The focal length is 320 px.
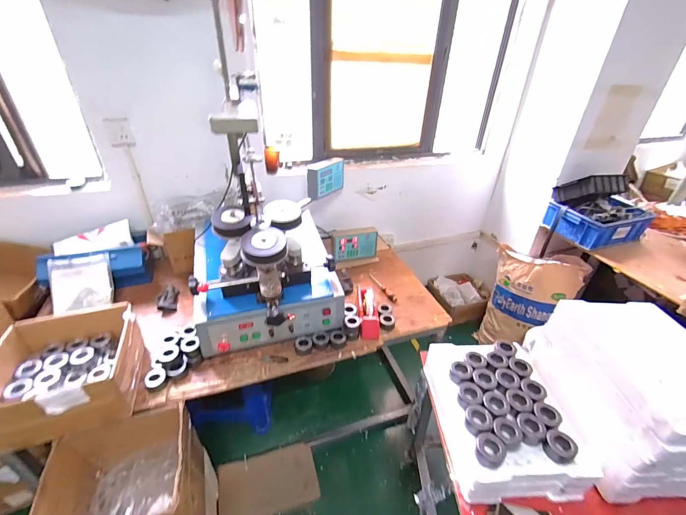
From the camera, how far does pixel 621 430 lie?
702 mm

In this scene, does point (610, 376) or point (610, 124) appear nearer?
point (610, 376)

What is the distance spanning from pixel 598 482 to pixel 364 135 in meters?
1.59

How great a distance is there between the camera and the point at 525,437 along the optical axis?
0.75 meters

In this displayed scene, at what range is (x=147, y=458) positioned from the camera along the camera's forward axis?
1.03 m

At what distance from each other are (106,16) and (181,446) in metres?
1.39

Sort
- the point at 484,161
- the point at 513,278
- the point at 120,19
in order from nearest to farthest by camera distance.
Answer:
the point at 120,19 → the point at 513,278 → the point at 484,161

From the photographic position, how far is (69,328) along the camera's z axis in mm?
1075

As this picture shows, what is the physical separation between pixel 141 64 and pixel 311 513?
1837mm

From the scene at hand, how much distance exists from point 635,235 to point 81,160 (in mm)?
2799

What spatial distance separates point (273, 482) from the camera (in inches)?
51.94

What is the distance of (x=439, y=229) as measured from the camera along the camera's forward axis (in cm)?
204.6

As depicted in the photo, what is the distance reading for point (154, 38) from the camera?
1.17 m

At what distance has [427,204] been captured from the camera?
194.0 centimetres

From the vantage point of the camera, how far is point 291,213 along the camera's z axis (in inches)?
42.60

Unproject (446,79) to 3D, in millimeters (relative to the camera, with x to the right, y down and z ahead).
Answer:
(545, -933, 1688)

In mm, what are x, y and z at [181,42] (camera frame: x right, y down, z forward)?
(-606, -803, 1204)

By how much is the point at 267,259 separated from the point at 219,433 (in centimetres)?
104.5

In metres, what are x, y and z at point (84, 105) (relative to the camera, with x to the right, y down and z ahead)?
(-0.961, -0.565, 1.195)

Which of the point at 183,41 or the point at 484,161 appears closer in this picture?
the point at 183,41

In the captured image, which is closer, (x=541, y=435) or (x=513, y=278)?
(x=541, y=435)

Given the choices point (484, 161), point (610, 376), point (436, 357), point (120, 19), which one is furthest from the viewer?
point (484, 161)

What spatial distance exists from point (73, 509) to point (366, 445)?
1034 mm
